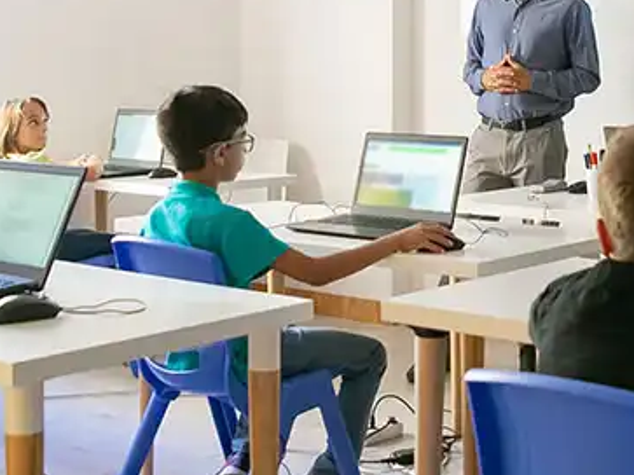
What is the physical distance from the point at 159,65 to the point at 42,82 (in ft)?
2.16

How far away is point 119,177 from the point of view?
5327 mm

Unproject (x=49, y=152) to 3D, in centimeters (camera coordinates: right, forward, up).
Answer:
(-110, 577, 35)

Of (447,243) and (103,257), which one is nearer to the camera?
(447,243)

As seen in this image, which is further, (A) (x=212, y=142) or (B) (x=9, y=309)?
(A) (x=212, y=142)

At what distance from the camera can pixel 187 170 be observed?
2973mm

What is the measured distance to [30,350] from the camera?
202 centimetres

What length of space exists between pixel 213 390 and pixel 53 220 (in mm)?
603

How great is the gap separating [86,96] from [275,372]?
3.81m

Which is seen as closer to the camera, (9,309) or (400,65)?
(9,309)

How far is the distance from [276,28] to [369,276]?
1242 mm

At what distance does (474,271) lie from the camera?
116 inches

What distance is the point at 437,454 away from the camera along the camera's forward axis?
236 cm

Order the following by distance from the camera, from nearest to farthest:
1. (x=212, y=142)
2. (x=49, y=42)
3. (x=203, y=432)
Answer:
1. (x=212, y=142)
2. (x=203, y=432)
3. (x=49, y=42)

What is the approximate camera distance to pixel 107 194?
18.0 ft

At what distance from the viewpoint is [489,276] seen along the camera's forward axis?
2752mm

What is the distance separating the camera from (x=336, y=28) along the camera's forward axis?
6.25 m

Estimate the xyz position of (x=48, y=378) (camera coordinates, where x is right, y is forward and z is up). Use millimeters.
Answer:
(-380, 1991, -199)

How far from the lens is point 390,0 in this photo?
19.7 ft

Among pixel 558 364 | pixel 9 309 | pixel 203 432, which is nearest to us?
pixel 558 364

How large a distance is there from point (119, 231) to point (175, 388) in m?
1.05

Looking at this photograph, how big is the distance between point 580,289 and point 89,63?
4429 mm

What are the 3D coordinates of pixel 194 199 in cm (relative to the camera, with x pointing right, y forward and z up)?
(-25, 293, 8)
